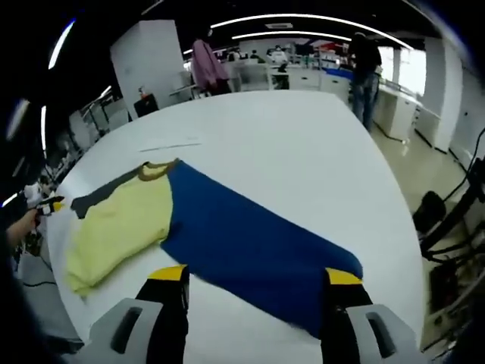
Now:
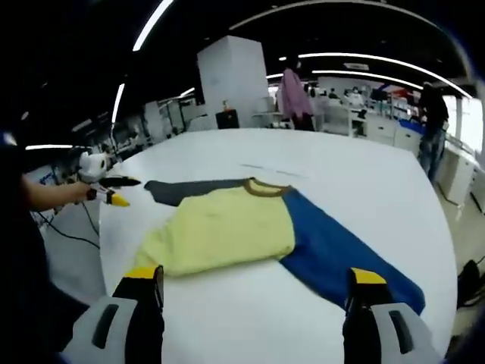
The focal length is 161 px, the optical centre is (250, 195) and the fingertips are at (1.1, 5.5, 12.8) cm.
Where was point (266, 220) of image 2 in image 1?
[150, 205]
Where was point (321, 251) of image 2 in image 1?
[198, 225]
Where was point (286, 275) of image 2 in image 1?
[168, 259]
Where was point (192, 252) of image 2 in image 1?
[95, 259]
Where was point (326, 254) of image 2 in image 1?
[203, 227]
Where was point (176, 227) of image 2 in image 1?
[82, 238]
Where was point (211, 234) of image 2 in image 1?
[109, 234]
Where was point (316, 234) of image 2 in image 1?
[195, 207]
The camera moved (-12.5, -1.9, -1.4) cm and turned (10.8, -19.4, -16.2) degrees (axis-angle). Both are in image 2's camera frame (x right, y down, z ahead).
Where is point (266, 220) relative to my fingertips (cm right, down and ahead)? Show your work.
Same point in image 1: (150, 205)
Lens distortion: too large to triangulate
Depth by eye ≈ 30.6 cm
Right of the camera = (x - centre x) * depth / focal length = (266 - 250) * 30.6 / 161 = 3.0 cm
Down from the camera = (y - centre y) * depth / focal length = (220 - 195) * 30.6 / 161 = 4.8 cm
Offset = (right, down, depth) - fingertips = (3.0, 4.8, 30.6) - (1.1, 5.5, 12.8) = (1.9, -0.7, 17.8) cm
Would the fingertips close on that exact spot? no
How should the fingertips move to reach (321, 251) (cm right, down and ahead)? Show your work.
Same point in image 1: (198, 225)
Lens distortion: too large to triangulate
Depth by eye ≈ 22.5 cm
Right of the camera ≈ 11.1 cm
Down from the camera ≈ 8.8 cm
Offset = (right, down, depth) - fingertips = (11.1, 8.8, 22.5) - (1.1, 5.5, 12.8) = (10.0, 3.3, 9.7) cm
Would the fingertips close on that exact spot? no
